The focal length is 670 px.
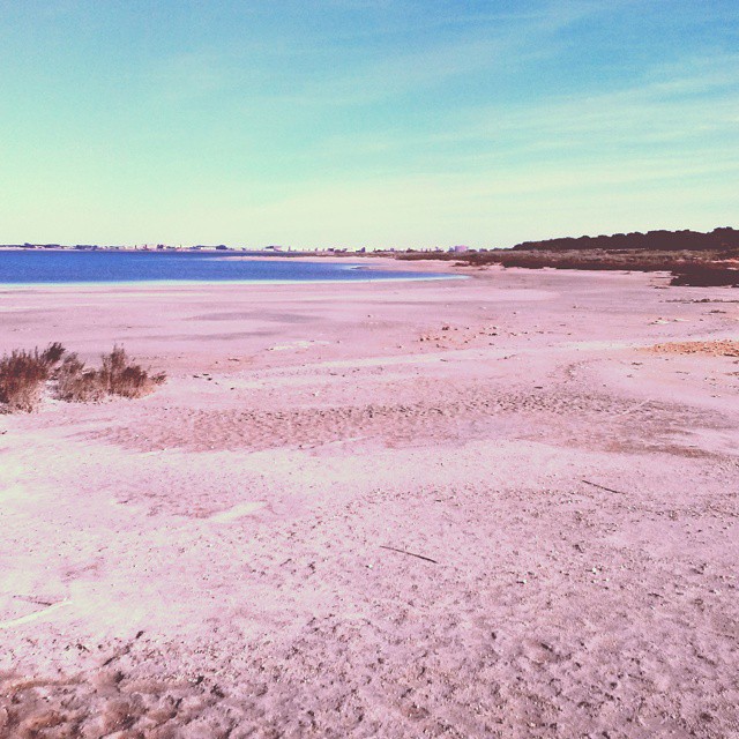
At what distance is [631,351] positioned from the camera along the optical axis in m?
16.8

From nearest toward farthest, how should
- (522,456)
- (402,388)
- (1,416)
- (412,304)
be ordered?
(522,456) → (1,416) → (402,388) → (412,304)

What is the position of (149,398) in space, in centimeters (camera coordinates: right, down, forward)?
(-376, 50, 1141)

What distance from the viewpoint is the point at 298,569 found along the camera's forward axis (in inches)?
206

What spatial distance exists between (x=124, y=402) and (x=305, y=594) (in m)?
7.21

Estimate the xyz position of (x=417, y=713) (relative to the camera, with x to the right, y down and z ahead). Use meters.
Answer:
(0.26, 1.84, 3.58)

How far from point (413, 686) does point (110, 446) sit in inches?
240

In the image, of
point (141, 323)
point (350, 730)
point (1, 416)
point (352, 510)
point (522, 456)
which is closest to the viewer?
point (350, 730)

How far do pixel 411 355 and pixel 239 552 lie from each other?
11.5 m

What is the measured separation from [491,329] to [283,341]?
22.5 ft

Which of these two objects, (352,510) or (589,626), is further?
(352,510)

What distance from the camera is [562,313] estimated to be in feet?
86.8

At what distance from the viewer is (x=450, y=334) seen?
20406mm

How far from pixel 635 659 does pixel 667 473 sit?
13.4 feet

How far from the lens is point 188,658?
4039mm

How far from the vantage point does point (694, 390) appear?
39.7 ft

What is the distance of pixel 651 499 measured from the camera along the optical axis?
22.6 feet

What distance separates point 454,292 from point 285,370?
2570cm

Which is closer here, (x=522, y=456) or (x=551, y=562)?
(x=551, y=562)

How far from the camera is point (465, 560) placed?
5.43 m

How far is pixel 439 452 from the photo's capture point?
337 inches

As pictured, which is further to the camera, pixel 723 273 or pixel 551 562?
pixel 723 273

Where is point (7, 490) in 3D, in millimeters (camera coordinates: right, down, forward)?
(-3728, 1243, 6875)
